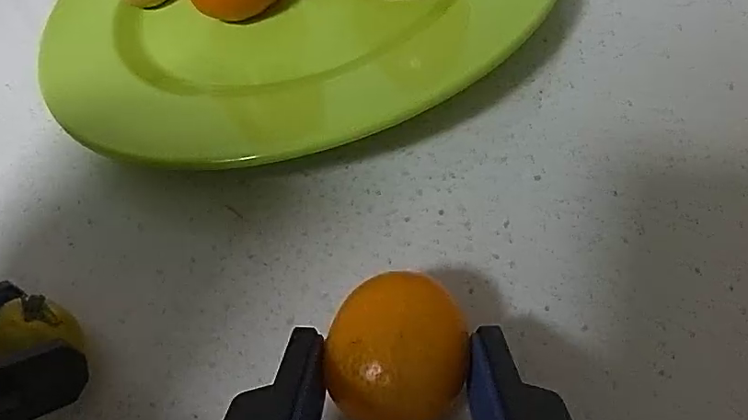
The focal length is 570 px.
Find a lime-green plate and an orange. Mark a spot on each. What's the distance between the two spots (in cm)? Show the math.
Lime-green plate: at (339, 62), depth ~ 18.4 cm
Orange: at (399, 336), depth ~ 10.8 cm
Gap across the image ~ 7.3 cm
Depth gap = 18.4 - 10.8 = 7.6 cm
Total distance = sqrt(gap across the image**2 + depth gap**2) = sqrt(7.3**2 + 7.6**2) = 10.5 cm
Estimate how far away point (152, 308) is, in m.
0.15
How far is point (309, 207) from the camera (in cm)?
16.1
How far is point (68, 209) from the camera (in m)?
0.17
